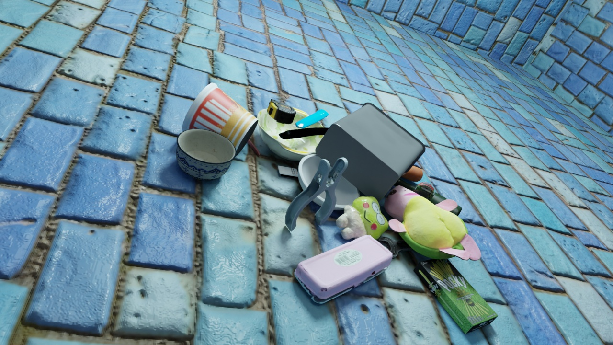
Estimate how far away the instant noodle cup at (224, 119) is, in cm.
94.6
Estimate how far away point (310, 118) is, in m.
1.083
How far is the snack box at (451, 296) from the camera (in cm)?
83.7
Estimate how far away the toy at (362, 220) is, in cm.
88.9
